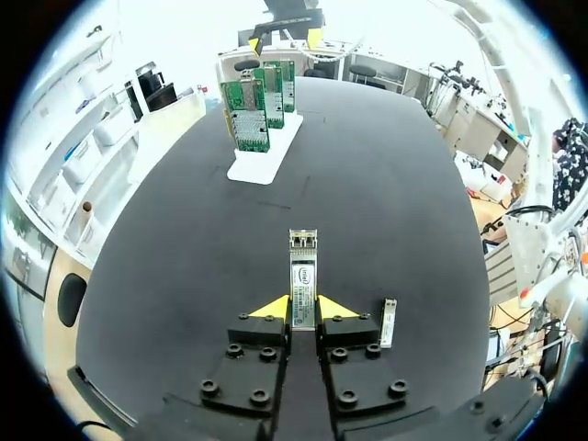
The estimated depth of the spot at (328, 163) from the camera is 32.1 cm.
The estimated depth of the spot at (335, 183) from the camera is 29.4 cm.
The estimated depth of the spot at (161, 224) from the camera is 24.7 cm.
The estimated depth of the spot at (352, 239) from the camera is 24.3 cm.
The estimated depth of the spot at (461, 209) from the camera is 27.6 cm.
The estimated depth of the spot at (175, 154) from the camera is 34.4 cm.
